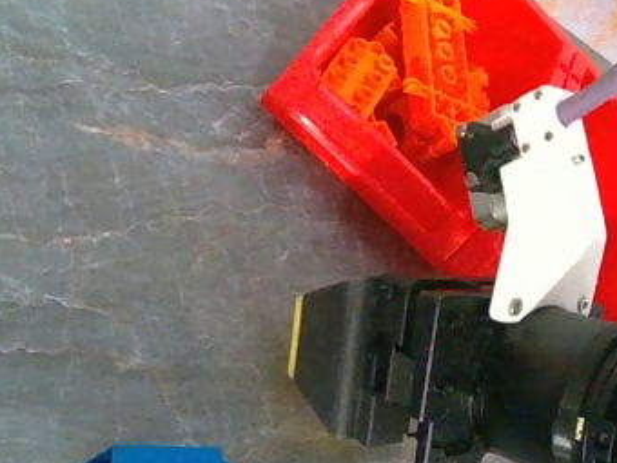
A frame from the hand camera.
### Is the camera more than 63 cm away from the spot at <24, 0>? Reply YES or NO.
NO.

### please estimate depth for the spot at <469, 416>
Approx. 23.4 cm.

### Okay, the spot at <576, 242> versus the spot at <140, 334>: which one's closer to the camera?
The spot at <576, 242>.

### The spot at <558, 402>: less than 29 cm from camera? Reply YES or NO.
YES.

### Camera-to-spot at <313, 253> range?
Approx. 35.0 cm.

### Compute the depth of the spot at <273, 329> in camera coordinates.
Approx. 31.6 cm.

